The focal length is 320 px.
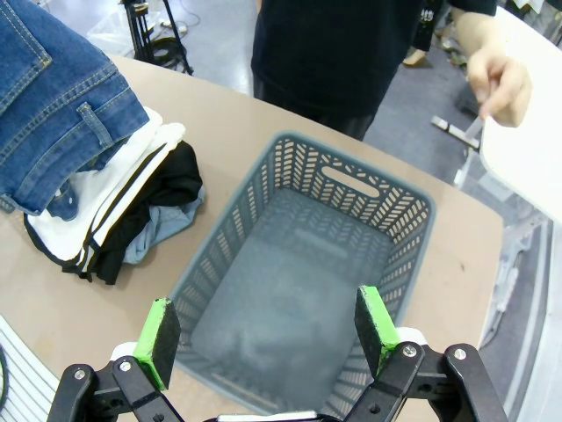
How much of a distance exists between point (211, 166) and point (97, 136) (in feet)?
0.813

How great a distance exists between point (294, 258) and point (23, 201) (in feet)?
1.180

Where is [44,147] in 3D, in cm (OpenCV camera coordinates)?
(-23.1, -7.0, 24.7)

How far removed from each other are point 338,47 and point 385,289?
0.435 metres

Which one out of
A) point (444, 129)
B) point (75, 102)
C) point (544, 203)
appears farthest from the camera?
point (444, 129)

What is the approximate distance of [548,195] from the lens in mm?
551

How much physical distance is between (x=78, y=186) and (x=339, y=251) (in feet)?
1.261

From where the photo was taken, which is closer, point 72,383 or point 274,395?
point 72,383

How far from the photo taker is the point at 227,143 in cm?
53.7

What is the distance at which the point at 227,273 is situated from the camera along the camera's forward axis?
0.438 meters

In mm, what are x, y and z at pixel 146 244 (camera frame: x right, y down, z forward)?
(-183, 36, 410)

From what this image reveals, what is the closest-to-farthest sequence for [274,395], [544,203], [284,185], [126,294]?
1. [274,395]
2. [126,294]
3. [284,185]
4. [544,203]

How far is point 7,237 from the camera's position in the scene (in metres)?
0.439

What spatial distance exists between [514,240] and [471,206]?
49.3cm

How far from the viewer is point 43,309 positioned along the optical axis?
396mm

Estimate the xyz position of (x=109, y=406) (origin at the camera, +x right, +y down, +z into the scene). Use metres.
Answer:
(-0.057, 0.063, 0.083)

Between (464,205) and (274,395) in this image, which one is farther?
(464,205)

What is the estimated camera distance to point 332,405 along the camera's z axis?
34.3cm

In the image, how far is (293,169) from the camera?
451mm

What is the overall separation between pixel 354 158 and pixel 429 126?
66.38 inches

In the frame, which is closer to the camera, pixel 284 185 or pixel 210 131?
pixel 284 185

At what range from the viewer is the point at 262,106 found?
57.6 centimetres

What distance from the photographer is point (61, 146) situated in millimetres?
260
